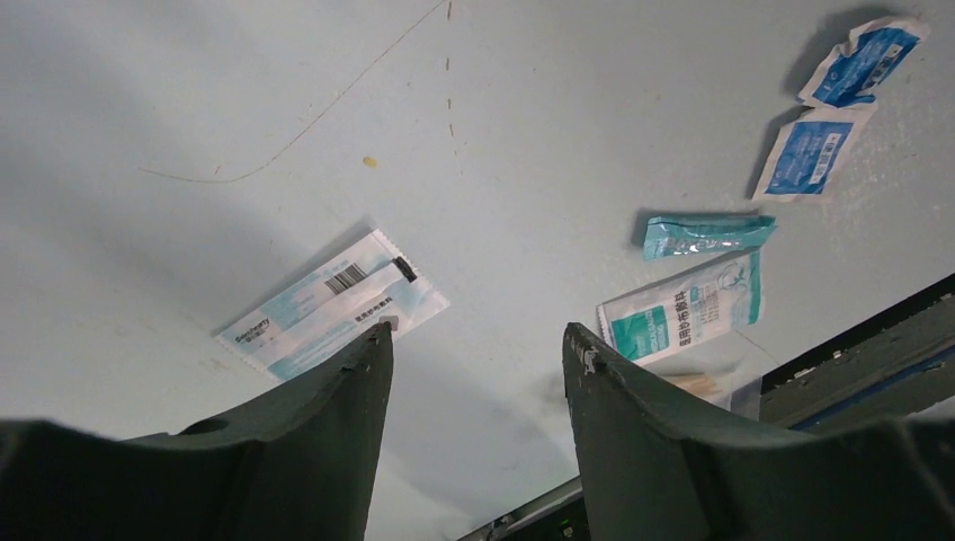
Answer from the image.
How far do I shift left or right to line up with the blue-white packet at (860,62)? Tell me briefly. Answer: 0.175 m to the right, approximately.
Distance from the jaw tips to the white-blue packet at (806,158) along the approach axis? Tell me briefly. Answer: Close to 0.121 m.
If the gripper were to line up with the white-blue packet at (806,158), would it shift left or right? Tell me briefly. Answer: Right, judging by the image.
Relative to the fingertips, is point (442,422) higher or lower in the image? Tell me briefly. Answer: In the image, point (442,422) appears lower than the fingertips.
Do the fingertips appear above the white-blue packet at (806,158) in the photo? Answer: No.
